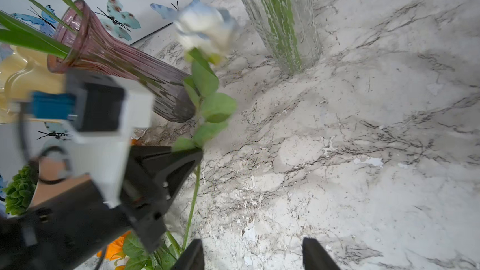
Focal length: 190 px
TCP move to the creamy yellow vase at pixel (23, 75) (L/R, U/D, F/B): left: 335mm, up: 46mm, forward: 227mm
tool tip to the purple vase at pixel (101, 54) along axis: 214mm
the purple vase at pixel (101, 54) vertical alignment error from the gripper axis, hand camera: up: 74mm
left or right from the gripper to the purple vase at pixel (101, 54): left
